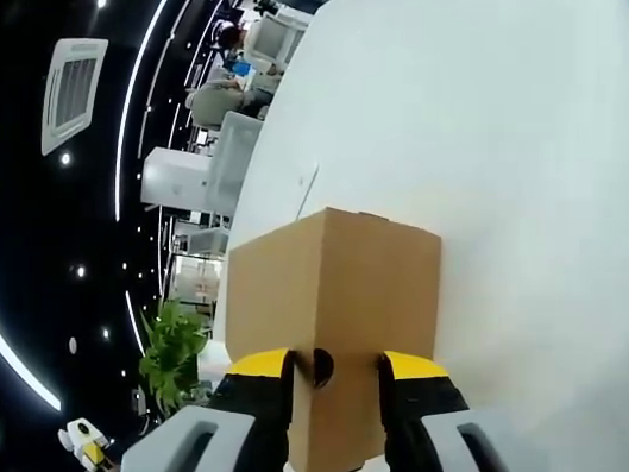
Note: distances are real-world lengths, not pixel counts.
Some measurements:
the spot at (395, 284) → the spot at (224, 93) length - 2.69 meters
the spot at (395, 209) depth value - 0.21 meters
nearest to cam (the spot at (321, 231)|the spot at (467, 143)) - the spot at (321, 231)
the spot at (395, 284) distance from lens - 0.12 meters
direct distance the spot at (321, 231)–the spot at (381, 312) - 0.05 meters
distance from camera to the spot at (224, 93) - 2.14 meters
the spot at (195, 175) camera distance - 4.76 meters
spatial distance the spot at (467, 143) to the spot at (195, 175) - 5.44 meters
